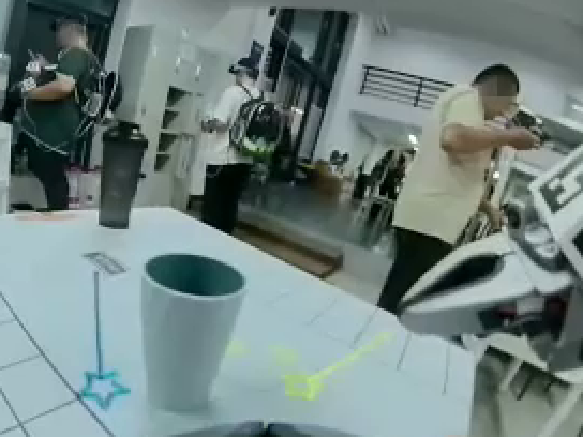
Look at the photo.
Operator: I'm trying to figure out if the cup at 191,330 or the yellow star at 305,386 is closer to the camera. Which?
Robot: The cup is the nearer one.
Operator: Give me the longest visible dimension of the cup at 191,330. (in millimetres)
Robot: It comes to about 138 millimetres.
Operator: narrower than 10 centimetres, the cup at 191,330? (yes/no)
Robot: Yes
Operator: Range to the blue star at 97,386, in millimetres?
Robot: I'd estimate 257 millimetres.
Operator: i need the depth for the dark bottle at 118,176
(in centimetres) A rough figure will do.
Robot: I'd say 59 centimetres.
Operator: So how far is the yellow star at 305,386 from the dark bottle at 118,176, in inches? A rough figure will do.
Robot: I get 20 inches.
